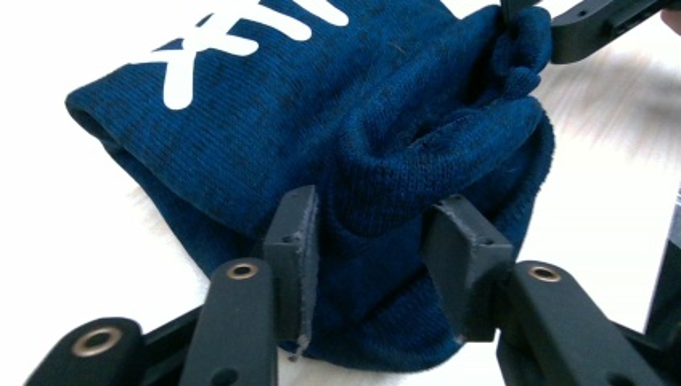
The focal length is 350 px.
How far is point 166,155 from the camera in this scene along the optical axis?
0.10 m

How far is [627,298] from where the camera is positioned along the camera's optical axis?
0.537ft

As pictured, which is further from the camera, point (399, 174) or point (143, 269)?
point (143, 269)

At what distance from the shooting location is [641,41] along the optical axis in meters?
0.29

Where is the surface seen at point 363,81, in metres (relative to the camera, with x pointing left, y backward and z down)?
(-0.010, -0.144, -0.046)

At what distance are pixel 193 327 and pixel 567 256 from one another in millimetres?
175

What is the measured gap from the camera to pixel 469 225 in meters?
0.08

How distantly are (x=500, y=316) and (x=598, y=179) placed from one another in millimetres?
177

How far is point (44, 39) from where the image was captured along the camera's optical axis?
0.671ft

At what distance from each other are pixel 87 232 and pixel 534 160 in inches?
7.36

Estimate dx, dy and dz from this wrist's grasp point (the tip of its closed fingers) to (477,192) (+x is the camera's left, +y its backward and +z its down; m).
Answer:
(-0.038, -0.008, -0.008)

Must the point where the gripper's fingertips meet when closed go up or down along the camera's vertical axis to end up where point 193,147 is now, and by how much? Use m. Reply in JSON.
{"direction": "up", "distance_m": 0.022}

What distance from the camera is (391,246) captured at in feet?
0.37

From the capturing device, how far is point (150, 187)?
0.12m

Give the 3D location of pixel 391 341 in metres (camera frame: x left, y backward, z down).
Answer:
(-0.018, -0.124, 0.053)

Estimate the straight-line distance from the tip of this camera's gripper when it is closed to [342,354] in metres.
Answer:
0.05

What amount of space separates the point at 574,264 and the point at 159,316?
0.19 metres

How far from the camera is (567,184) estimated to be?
0.644 ft

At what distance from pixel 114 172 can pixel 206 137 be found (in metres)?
0.07

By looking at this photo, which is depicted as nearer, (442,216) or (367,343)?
(442,216)

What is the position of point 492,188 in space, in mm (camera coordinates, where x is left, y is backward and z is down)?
(-56, -128, -2)

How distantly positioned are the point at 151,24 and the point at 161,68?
0.14m

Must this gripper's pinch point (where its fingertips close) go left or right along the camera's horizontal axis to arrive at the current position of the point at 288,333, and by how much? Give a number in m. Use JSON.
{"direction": "left", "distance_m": 0.021}

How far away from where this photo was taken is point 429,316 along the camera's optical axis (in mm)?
126

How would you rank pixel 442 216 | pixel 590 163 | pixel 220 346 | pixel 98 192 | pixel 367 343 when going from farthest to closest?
pixel 590 163
pixel 98 192
pixel 367 343
pixel 442 216
pixel 220 346

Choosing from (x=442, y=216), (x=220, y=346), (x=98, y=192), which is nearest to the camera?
(x=220, y=346)

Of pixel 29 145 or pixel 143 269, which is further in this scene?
pixel 29 145
